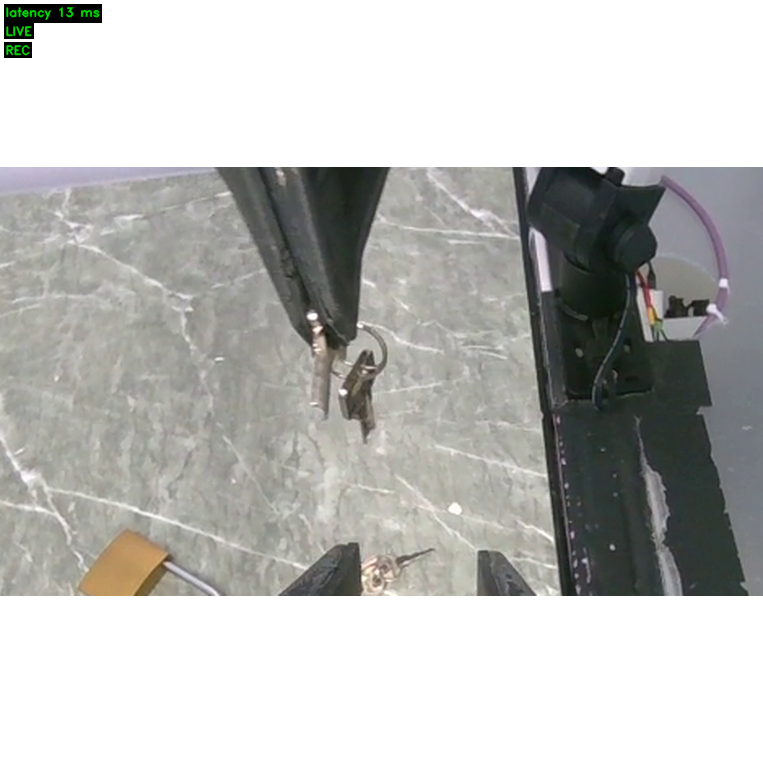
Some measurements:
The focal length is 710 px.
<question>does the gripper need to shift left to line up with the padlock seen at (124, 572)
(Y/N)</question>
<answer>Y</answer>
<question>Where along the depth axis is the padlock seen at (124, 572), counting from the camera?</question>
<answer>about 0.52m</answer>
